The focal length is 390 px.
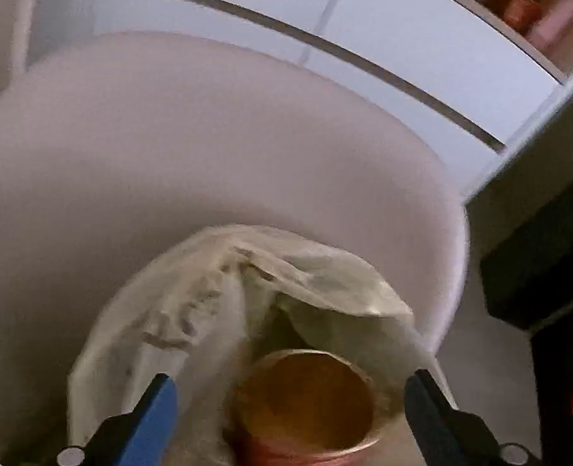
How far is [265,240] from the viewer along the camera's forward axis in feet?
0.753

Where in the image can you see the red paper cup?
[298,430]

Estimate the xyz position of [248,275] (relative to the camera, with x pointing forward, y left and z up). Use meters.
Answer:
(0.205, 0.020, -0.022)

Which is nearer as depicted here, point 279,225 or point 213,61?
point 213,61

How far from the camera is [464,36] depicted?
1.757 feet

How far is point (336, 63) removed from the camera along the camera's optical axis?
62.5 cm

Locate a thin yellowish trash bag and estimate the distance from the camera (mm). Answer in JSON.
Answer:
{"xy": [330, 285], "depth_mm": 232}

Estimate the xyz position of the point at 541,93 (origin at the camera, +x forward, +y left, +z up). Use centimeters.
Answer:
(55.9, -45.5, 26.9)

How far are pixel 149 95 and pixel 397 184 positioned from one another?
0.158 meters

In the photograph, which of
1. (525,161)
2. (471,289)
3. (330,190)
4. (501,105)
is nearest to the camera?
(330,190)

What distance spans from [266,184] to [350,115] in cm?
6.6

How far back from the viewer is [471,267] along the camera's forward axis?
5.542ft

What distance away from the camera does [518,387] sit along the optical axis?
135.5 cm

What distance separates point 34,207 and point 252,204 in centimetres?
13.1

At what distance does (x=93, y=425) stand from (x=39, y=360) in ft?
0.491

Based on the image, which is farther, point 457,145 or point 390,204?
point 457,145

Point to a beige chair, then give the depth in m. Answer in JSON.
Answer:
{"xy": [179, 132], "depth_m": 0.206}

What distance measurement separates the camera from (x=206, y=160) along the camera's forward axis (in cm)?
21.6

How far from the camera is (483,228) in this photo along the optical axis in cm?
196.0

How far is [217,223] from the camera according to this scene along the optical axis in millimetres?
232
